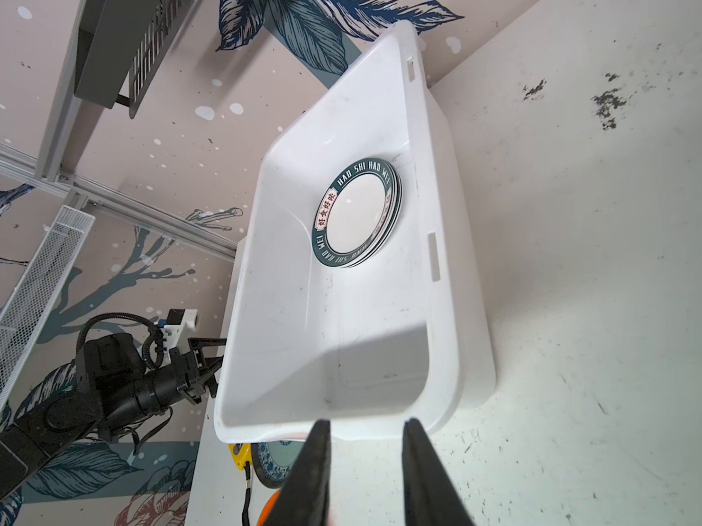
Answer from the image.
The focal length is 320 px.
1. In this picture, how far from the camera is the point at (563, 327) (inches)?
11.0 inches
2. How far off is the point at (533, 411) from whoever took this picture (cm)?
27.7 centimetres
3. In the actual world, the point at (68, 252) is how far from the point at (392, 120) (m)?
0.664 metres
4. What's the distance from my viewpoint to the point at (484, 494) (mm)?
286 millimetres
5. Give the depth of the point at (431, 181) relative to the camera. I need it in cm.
25.2 centimetres
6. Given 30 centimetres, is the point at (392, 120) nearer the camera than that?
no
